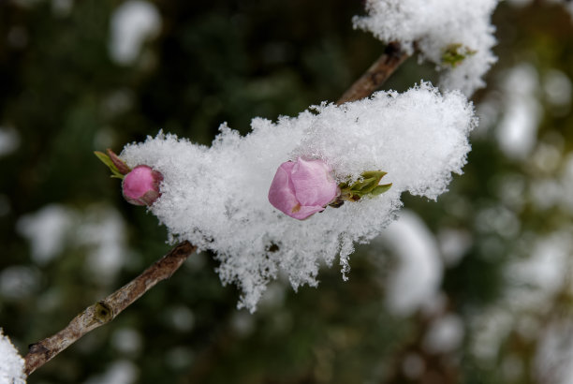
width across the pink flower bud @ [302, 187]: 1.1 cm
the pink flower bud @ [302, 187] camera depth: 11.9 cm
